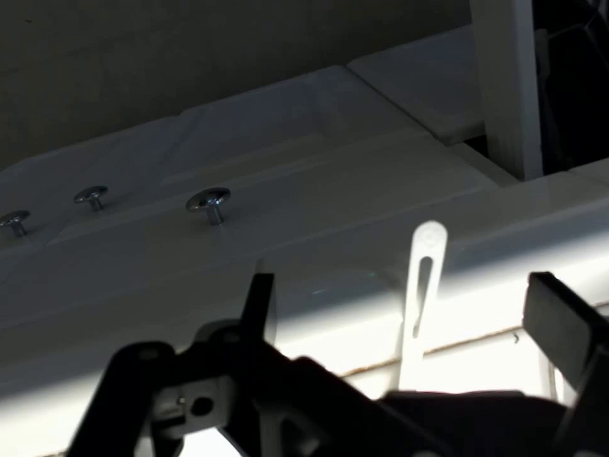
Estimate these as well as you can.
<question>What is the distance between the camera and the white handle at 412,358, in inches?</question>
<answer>7.7</answer>
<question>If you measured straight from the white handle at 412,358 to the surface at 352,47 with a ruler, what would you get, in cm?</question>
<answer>87.9</answer>
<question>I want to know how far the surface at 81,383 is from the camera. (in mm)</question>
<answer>192</answer>
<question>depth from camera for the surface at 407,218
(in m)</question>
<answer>0.229</answer>
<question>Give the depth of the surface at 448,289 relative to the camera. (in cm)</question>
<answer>18.2</answer>
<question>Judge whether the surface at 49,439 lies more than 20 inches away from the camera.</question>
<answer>No.</answer>
